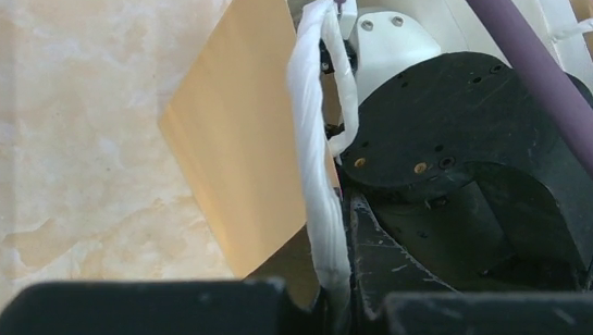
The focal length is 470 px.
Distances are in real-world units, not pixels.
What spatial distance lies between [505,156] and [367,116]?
0.158ft

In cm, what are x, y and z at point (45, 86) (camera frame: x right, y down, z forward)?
(-17.9, -5.9, 35.2)

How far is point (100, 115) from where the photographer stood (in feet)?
1.193

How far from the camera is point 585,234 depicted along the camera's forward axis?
0.120 meters

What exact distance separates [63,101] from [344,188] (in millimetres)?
285

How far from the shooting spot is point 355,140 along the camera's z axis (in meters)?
0.145

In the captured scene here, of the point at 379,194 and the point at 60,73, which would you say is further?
the point at 60,73

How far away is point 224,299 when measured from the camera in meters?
0.034

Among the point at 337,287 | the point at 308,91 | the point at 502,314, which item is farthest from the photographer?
the point at 308,91

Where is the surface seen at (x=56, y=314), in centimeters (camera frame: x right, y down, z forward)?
(-1.6, 1.0, 3.5)

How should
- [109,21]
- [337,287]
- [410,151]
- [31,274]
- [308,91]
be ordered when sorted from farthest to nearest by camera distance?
[109,21]
[31,274]
[410,151]
[308,91]
[337,287]

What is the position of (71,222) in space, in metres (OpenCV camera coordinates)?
(-0.157, 0.038, 0.348)

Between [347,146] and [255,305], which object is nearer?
[255,305]

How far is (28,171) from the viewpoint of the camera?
13.46 inches

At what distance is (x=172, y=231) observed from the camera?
1.225ft

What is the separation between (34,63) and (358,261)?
1.121ft

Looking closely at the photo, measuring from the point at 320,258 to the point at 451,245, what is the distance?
0.061m

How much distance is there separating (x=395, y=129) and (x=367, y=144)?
0.033 feet

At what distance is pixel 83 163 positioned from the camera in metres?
0.355

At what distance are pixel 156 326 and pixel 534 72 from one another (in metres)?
0.090

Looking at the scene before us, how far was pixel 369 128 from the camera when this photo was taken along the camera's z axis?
5.67 inches

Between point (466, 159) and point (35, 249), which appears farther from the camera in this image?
point (35, 249)

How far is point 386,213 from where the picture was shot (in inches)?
5.39
